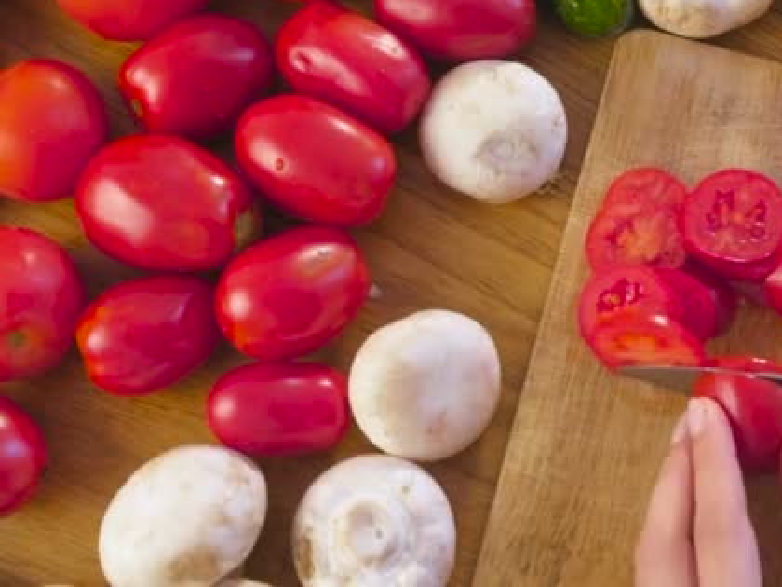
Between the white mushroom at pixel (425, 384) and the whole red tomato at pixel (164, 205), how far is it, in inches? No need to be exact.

4 in

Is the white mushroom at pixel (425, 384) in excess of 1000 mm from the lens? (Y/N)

N

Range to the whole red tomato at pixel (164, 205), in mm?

687 mm

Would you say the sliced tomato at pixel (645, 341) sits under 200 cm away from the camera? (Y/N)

Y

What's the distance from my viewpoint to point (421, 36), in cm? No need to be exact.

73 cm

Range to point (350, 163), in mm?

697 mm

